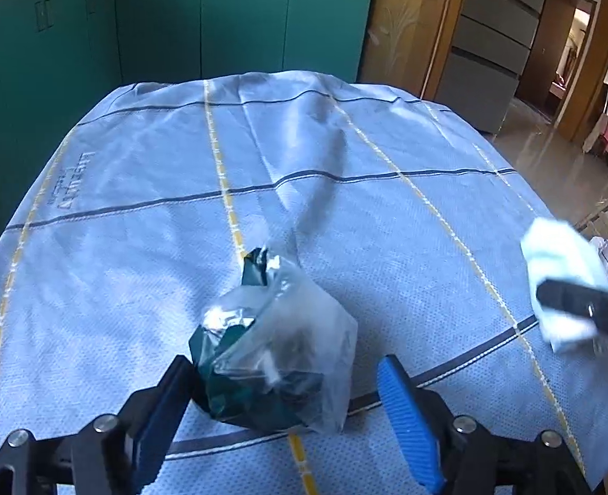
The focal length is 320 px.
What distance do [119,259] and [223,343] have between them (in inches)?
4.32

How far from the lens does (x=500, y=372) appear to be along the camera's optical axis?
151 millimetres

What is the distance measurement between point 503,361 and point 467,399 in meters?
0.039

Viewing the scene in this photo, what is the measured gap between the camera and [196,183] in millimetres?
230

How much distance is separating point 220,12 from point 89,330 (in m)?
1.638

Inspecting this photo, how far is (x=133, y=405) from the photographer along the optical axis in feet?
0.241

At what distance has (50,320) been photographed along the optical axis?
0.134 metres

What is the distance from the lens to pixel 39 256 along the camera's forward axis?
6.31 inches

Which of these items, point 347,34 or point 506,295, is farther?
point 347,34

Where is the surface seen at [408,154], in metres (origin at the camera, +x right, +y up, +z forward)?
(0.106, 0.095, 0.307)

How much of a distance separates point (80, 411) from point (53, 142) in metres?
1.002

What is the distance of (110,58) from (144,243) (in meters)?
1.498

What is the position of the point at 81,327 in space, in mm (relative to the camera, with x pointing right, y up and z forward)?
(-116, -39, 136)

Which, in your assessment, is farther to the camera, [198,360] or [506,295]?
[506,295]

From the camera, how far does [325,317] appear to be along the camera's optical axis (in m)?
0.121

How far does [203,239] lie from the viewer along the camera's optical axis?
0.191 meters

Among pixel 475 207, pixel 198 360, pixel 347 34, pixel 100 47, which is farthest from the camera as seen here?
pixel 347 34

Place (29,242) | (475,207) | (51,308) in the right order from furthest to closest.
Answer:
(475,207), (29,242), (51,308)

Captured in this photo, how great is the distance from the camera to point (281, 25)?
53.02 inches

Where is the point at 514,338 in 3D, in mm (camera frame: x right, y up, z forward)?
(136, -54, 170)

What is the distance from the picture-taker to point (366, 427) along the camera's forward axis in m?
0.126

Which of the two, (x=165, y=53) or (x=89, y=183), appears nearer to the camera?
(x=89, y=183)

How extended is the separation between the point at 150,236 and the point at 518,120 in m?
3.494
